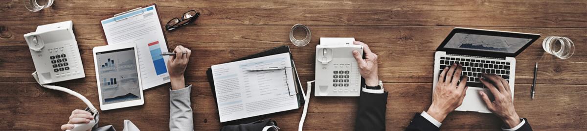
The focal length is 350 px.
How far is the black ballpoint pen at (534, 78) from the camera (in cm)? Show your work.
Edges: (536, 62), (532, 99)
True size across the line of sight ≈ 18.3 cm
Size in the image = sqrt((536 - 532)^2 + (99 - 62)^2) = 37 px
Depth = focal length * true size / size in the image = 350 * 18.3 / 37 = 173.1 cm
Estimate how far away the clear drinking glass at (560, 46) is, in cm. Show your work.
Edges: (542, 47), (575, 47)
True size across the line of sight ≈ 15.9 cm
Size in the image = 575 - 542 = 33 px
Depth = focal length * true size / size in the image = 350 * 15.9 / 33 = 168.6 cm
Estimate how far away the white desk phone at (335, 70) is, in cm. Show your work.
Edges: (338, 37), (338, 96)
True size across the line of sight ≈ 27.8 cm
Size in the image = 96 - 37 = 59 px
Depth = focal length * true size / size in the image = 350 * 27.8 / 59 = 164.9 cm
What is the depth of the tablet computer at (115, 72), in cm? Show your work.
Edges: (114, 44), (123, 108)
True size across the line of sight ≈ 31.0 cm
Size in the image = sqrt((123 - 114)^2 + (108 - 44)^2) = 65 px
Depth = focal length * true size / size in the image = 350 * 31.0 / 65 = 166.9 cm
